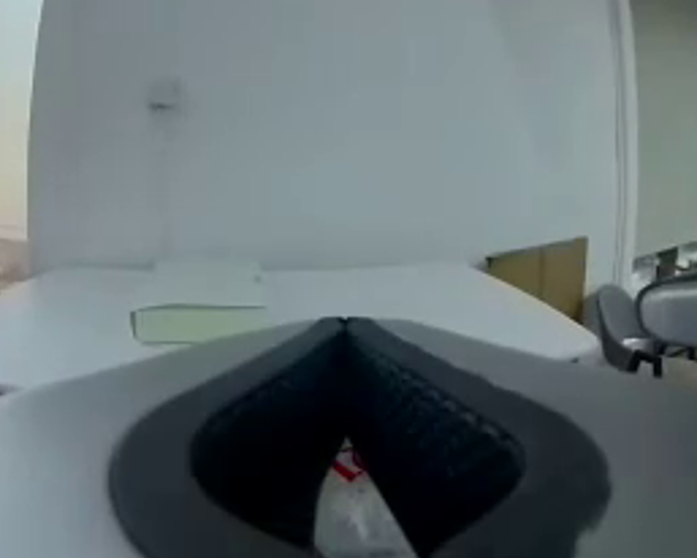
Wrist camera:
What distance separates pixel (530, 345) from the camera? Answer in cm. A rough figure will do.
73
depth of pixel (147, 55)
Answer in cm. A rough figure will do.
95
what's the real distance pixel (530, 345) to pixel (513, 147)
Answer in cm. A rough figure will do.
94
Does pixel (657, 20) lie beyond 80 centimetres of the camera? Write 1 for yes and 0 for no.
1
